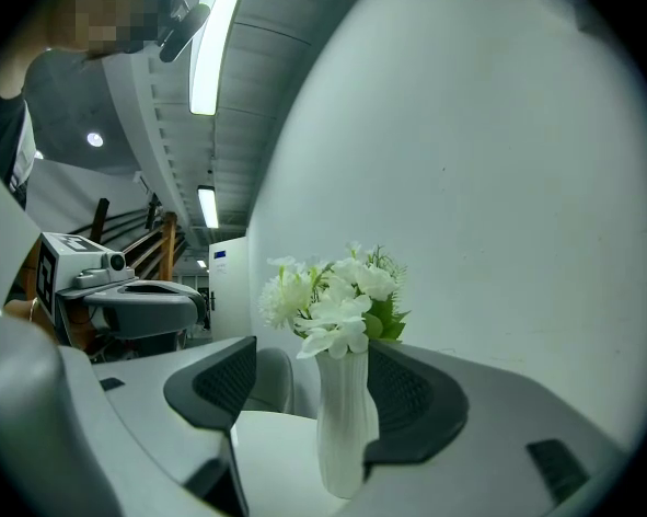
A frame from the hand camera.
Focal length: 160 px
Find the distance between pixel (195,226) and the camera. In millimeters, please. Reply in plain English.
Pixel (195,226) has a depth from the camera of 2596 mm.

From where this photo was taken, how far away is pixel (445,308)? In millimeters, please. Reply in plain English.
Measured from the camera, pixel (445,308) is 201 mm away.

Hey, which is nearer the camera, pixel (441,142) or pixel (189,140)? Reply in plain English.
When pixel (441,142) and pixel (189,140) are compared by distance to the camera, the closer is pixel (441,142).

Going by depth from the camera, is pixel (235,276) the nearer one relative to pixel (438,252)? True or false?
false

